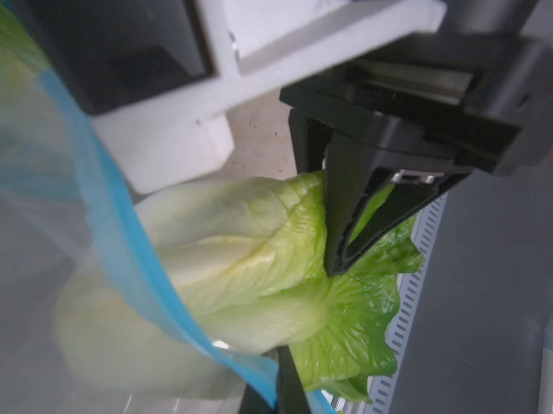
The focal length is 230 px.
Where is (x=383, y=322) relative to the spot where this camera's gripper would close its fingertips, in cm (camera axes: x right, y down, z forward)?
(6.1, 0.3, 3.1)

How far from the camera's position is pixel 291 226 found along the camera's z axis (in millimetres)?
97

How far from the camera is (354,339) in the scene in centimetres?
11.4

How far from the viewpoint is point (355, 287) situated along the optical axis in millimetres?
128

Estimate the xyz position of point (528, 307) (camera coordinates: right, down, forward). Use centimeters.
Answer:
(45.9, 17.2, 43.1)

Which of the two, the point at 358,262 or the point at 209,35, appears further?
the point at 358,262

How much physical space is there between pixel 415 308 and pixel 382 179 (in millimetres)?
352

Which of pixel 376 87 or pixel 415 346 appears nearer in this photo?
pixel 376 87

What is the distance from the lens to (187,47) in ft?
0.143

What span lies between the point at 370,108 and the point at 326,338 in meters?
0.095

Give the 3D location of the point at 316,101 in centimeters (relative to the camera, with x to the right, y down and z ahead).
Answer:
(1.5, -3.8, 9.3)

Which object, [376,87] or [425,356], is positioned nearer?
[376,87]

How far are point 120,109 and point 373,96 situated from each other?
73 millimetres

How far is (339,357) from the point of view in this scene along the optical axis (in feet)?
0.356

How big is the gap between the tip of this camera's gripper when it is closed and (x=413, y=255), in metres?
0.095

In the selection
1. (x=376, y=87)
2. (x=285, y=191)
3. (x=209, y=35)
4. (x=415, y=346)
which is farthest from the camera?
(x=415, y=346)

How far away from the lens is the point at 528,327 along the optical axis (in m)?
0.422

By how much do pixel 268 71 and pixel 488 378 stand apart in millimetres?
552

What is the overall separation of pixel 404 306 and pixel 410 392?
0.362 feet

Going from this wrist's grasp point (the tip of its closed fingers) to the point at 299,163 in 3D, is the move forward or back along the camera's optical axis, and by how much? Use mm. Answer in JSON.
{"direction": "forward", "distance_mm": 28}

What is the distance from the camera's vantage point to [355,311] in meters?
0.122

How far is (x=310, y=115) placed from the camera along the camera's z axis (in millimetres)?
96

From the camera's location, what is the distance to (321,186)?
0.108 metres

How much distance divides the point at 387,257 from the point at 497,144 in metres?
0.078

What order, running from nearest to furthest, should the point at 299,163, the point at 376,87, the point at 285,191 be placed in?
the point at 376,87 < the point at 285,191 < the point at 299,163

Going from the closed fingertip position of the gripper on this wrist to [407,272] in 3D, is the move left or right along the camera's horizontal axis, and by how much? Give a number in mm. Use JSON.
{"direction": "right", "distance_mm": 78}

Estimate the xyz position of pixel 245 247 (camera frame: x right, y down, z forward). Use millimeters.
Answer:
(-11, 14, 84)
